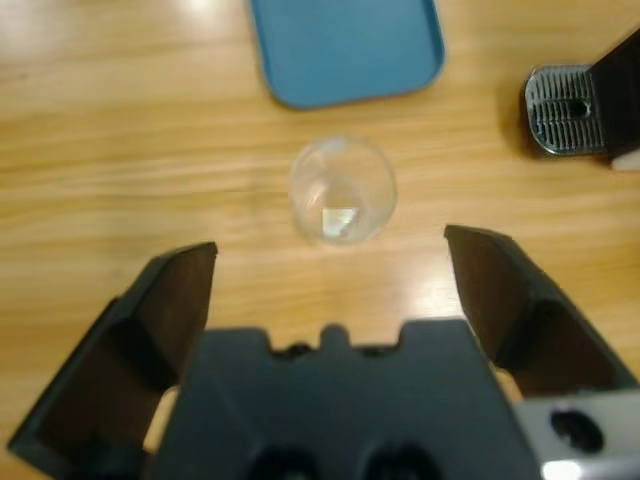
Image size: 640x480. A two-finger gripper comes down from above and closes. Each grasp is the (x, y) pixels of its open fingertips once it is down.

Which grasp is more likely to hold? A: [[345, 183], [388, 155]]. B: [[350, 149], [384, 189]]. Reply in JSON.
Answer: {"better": "A", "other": "too_narrow"}

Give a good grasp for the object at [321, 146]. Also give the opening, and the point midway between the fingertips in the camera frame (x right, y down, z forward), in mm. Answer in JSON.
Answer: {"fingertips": [[351, 202], [408, 205]], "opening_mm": 44, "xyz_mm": [41, -42, 225]}

